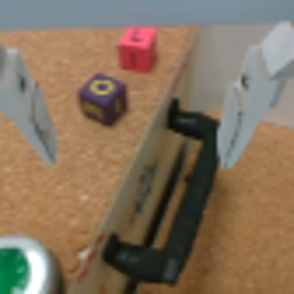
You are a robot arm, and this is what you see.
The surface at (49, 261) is 1.2 inches above the table.
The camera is 11.6 inches above the table.
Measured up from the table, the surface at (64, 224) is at 0.0 inches.
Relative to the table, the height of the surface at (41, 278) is 1.4 inches.
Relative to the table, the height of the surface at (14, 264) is 1.6 inches.
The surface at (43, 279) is 1.4 inches above the table.
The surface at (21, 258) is 1.6 inches above the table.
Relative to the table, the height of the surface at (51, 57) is 0.0 inches.
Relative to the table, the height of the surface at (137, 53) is 1.1 inches.
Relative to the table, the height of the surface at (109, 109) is 1.1 inches.
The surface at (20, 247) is 1.5 inches above the table.
